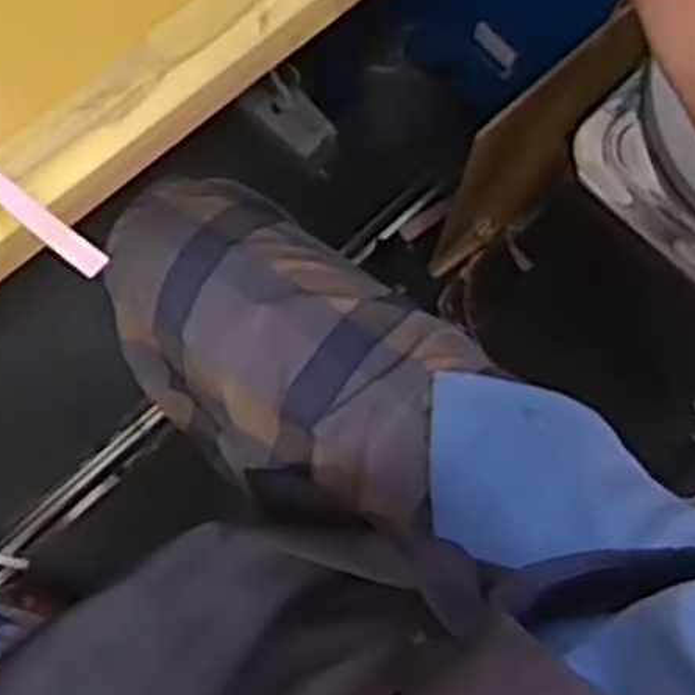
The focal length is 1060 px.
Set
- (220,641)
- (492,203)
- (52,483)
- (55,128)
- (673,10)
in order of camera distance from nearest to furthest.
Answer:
1. (55,128)
2. (673,10)
3. (220,641)
4. (492,203)
5. (52,483)

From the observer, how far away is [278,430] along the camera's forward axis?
0.650 m

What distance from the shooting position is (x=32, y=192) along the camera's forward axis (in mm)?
416

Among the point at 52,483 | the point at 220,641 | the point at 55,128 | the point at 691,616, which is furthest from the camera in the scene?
the point at 52,483

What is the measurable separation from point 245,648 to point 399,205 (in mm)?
747

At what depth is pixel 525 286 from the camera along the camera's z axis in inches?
43.71

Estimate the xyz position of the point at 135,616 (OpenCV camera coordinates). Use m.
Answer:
(-0.126, 0.159, 0.630)

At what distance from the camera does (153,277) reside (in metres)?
0.698

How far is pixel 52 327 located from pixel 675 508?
0.779m

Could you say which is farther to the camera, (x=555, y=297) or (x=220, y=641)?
(x=555, y=297)

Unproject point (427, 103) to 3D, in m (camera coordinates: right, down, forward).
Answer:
(0.097, -0.297, 1.283)

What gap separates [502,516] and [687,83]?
0.813 ft

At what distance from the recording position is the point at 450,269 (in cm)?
125.8

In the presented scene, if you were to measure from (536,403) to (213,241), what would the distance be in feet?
0.748

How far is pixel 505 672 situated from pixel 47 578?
2.988 feet

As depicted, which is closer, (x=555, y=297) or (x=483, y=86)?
(x=555, y=297)

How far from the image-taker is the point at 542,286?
1102 mm

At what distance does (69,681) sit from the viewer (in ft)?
1.993

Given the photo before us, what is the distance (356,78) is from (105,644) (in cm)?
83.9

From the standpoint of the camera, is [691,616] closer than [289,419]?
Yes

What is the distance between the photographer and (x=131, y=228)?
0.710 metres

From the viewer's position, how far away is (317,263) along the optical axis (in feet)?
2.201

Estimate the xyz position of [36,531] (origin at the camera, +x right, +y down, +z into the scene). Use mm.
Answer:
(-345, 204, 1178)
